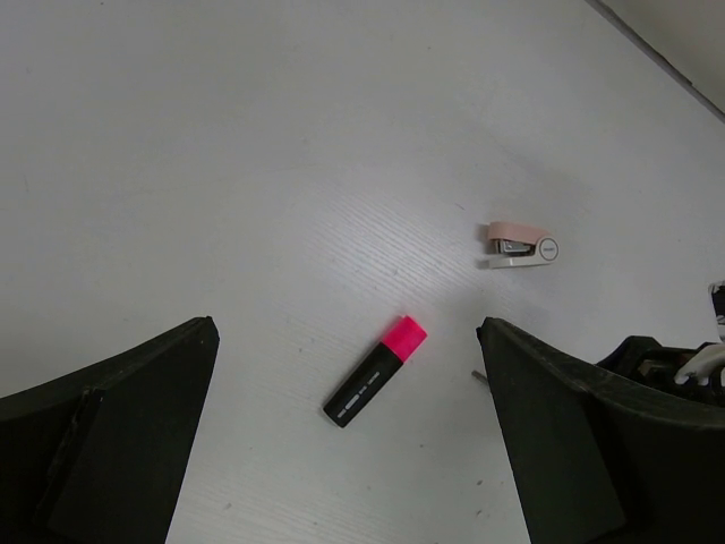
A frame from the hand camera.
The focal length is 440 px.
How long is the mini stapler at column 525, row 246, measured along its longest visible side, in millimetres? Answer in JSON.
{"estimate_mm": 56}
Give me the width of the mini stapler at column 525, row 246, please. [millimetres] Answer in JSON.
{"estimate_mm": 37}
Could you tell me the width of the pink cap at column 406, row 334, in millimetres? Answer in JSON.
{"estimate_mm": 31}
